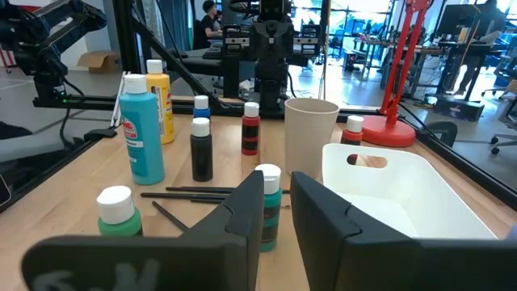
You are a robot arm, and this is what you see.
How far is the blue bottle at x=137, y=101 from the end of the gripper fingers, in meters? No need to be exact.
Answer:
Approximately 0.30m
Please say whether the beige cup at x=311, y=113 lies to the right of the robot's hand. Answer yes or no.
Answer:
Yes
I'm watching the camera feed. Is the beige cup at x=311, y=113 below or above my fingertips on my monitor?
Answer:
Above
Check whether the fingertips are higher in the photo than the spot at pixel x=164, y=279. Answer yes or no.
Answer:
Yes
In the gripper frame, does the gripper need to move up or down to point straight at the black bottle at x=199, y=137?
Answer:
Down
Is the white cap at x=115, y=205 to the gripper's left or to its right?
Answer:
Left
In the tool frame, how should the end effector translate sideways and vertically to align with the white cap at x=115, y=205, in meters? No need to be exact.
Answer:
Left by 0.11m, down by 0.05m
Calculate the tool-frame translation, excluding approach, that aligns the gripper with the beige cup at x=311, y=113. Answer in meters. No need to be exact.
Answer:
Right by 0.07m, down by 0.04m
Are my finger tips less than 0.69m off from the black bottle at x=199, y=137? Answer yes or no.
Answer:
Yes
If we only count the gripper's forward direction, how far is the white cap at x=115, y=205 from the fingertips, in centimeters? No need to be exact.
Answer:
Approximately 7cm
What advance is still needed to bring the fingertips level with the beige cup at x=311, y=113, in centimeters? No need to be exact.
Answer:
Approximately 30cm
